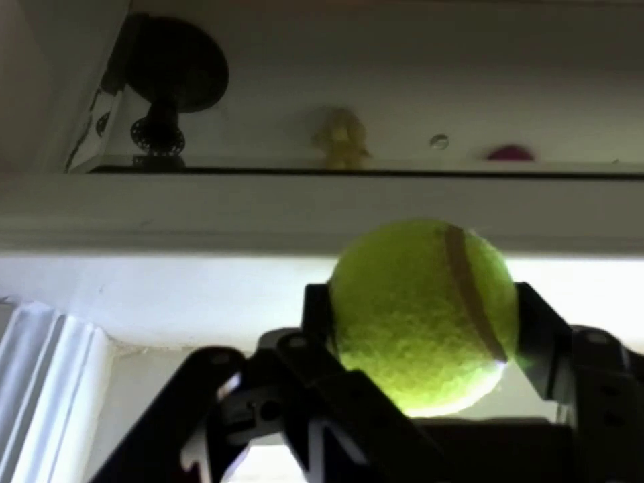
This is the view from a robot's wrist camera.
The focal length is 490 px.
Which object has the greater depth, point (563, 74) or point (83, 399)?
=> point (563, 74)
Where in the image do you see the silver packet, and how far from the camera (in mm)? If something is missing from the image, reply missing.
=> missing
